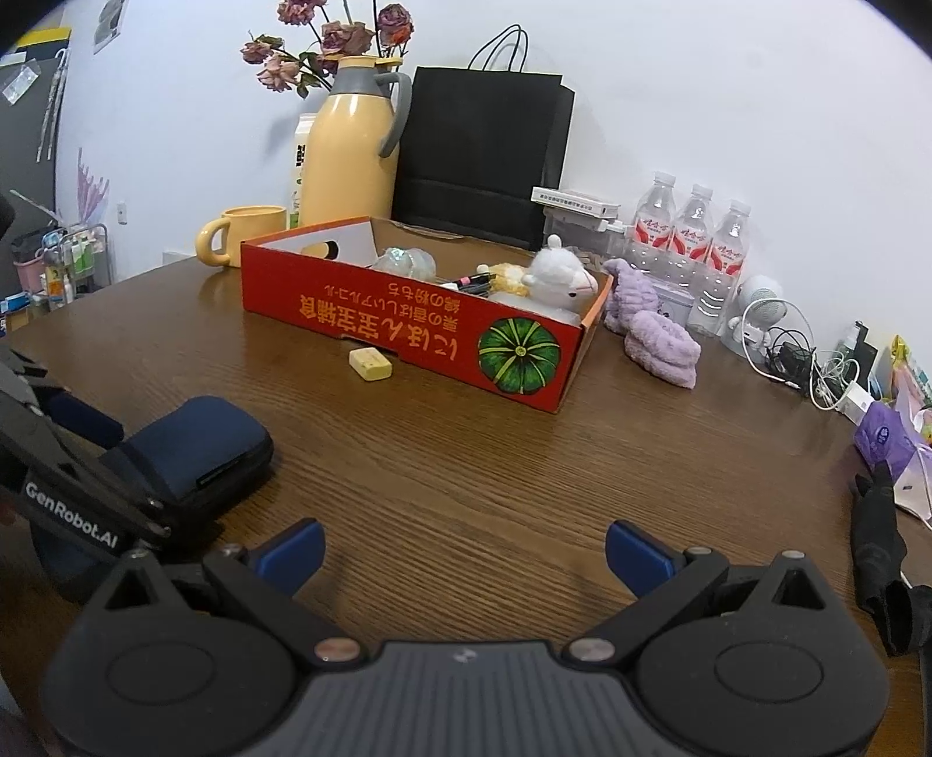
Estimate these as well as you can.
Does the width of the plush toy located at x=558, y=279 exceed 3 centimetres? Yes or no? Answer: yes
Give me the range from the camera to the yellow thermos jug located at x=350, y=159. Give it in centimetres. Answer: approximately 49.2 centimetres
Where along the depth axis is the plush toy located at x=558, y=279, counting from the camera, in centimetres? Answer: approximately 35.7 centimetres
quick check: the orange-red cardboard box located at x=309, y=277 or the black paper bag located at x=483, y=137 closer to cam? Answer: the orange-red cardboard box
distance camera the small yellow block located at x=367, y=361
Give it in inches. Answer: approximately 12.3 inches
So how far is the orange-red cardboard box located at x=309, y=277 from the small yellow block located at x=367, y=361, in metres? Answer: approximately 0.102 metres
